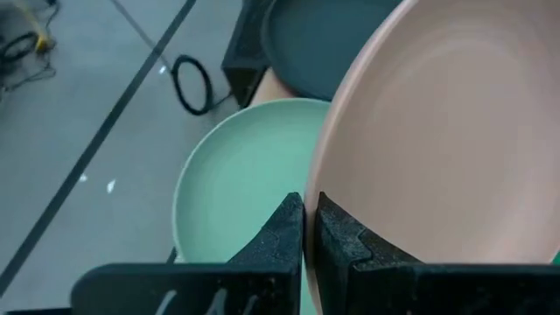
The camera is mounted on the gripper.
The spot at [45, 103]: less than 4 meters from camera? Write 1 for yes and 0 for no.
1
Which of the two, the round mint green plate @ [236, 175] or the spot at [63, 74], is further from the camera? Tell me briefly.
The spot at [63, 74] is farther.
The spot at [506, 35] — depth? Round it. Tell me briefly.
0.13 meters.
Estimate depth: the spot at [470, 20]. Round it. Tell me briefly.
Roughly 0.12 meters.
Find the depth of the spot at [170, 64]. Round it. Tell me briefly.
The camera is 1.62 meters from the spot at [170, 64].
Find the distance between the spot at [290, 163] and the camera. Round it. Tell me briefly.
Roughly 0.25 meters.
